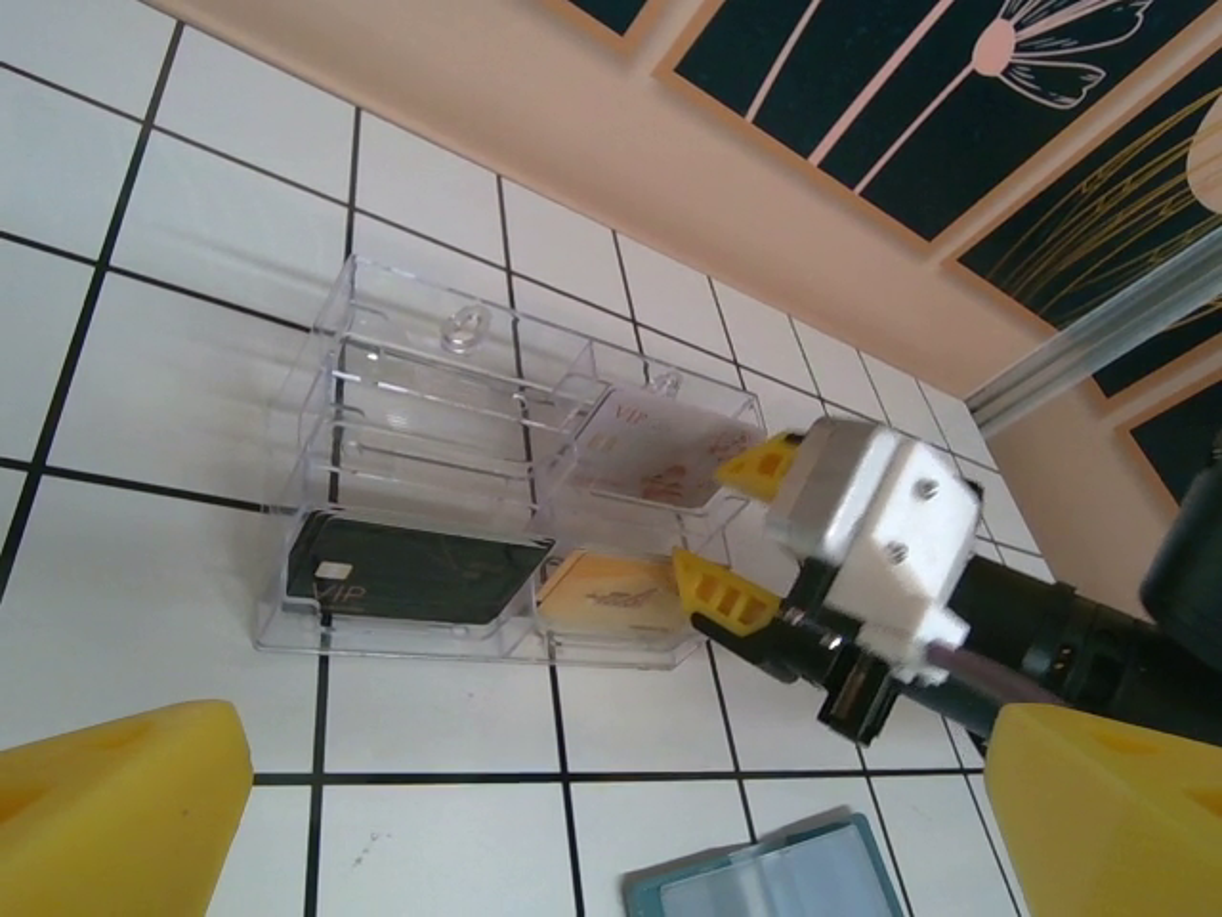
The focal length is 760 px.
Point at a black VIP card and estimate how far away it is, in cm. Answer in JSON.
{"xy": [358, 568], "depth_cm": 26.6}
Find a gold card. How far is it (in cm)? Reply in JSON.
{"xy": [600, 593], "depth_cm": 32.6}
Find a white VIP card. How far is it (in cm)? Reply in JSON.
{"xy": [652, 447], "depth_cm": 32.9}
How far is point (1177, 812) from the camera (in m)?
0.065
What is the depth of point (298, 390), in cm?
33.1
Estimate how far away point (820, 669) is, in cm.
24.8
